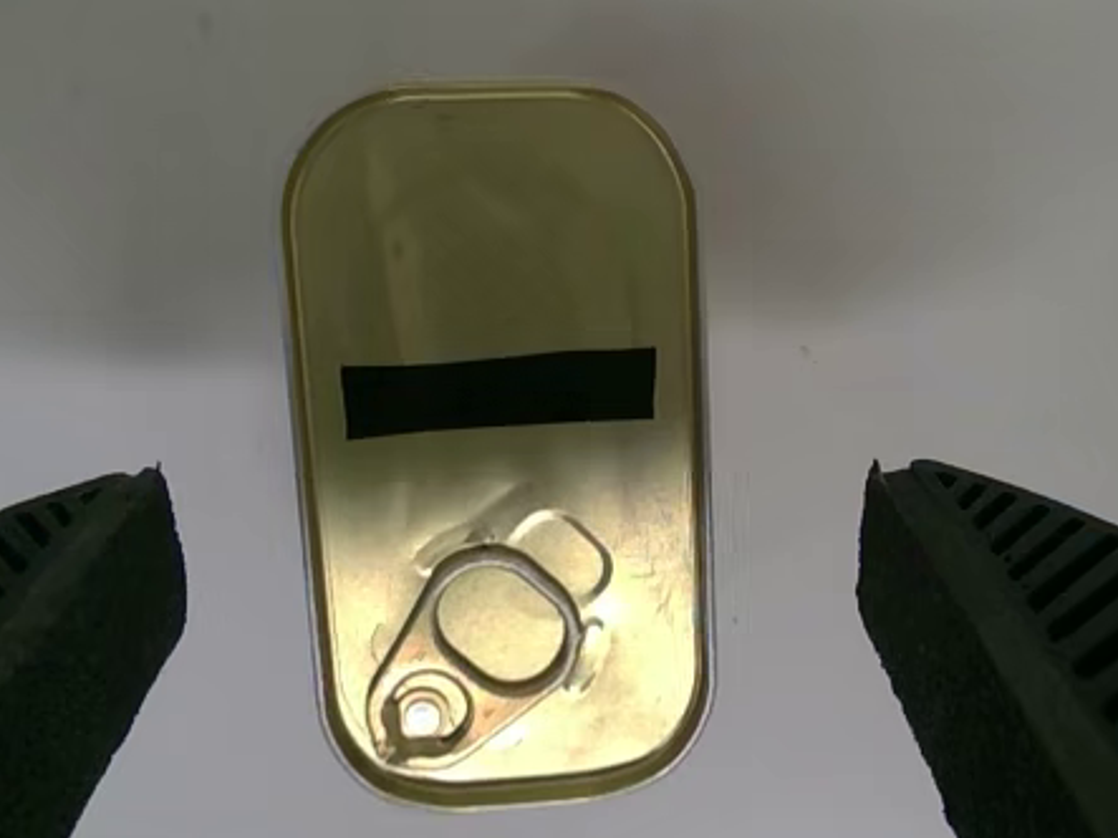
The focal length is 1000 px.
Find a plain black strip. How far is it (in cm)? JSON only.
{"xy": [500, 389], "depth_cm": 13.8}
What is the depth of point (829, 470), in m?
0.19
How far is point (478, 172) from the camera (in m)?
0.13
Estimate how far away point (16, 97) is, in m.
0.17
